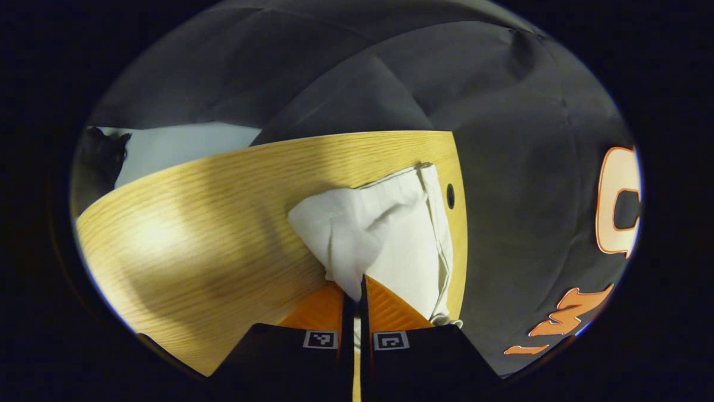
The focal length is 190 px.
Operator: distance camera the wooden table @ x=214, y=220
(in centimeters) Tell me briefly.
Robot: The camera sees the wooden table @ x=214, y=220 at a depth of 8.1 centimetres.
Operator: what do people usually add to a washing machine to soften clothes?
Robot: Fabric softener
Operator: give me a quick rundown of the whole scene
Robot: A gripper with orange fingers is at a piece of white fabric, part of it bunched up and part lying flat on a light wood-grain tabletop. Dark material surrounds the table, with large orange and cream lettering on the right. The view is a round fisheye image with black corners.
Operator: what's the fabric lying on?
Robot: The fabric is lying on a light wood-grain tabletop.
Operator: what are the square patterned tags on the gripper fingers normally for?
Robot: They're visual markers that let a camera track where the fingers are.
